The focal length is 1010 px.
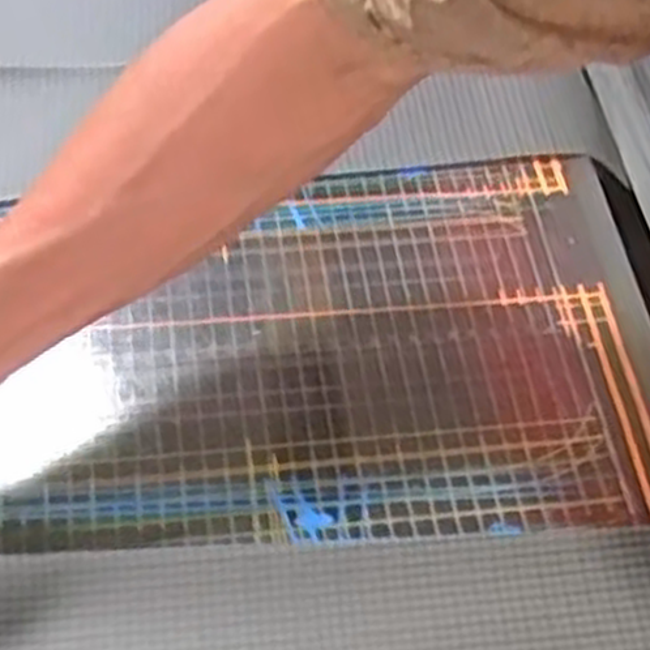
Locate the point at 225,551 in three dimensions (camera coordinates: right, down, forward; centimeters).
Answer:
(-4.2, 9.5, 41.6)

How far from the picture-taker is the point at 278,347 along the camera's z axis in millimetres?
477

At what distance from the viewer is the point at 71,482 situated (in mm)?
429

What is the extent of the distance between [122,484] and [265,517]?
64mm

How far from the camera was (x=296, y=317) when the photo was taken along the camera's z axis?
0.49m

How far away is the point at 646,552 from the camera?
432 millimetres

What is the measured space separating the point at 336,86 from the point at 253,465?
16.8 cm

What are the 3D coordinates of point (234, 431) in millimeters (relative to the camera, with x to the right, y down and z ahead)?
(-41, 48, 452)

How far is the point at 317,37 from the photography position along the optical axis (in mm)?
366

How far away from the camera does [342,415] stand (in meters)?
0.46

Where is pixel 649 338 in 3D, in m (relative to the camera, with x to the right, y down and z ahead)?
(0.158, 0.007, 0.501)

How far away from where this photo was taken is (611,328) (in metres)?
0.50

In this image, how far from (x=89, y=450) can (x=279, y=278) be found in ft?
0.42

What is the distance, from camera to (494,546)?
0.43 m

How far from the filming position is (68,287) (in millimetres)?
373
